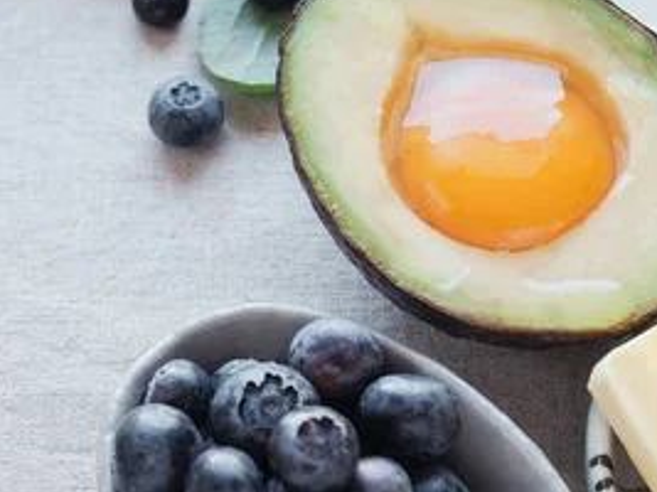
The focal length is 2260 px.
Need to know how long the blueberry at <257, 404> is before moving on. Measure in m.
0.017 meters

